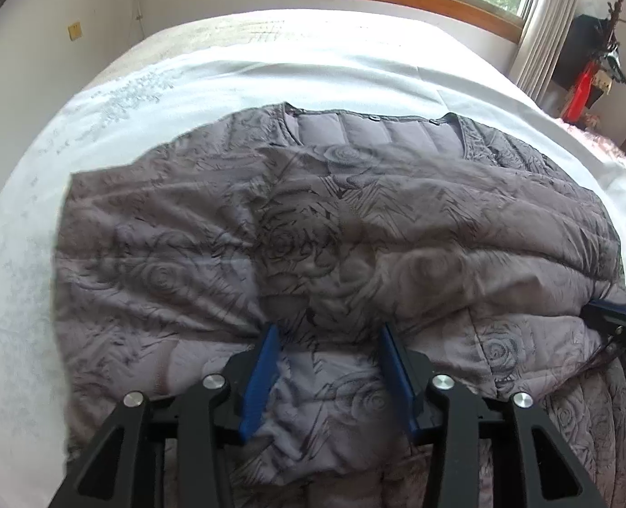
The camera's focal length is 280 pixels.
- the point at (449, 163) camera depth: 13.4 cm
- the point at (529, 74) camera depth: 107.9 cm
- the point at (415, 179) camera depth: 12.4 cm
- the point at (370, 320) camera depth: 10.7 cm
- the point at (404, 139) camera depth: 21.0 cm
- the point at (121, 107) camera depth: 27.4 cm
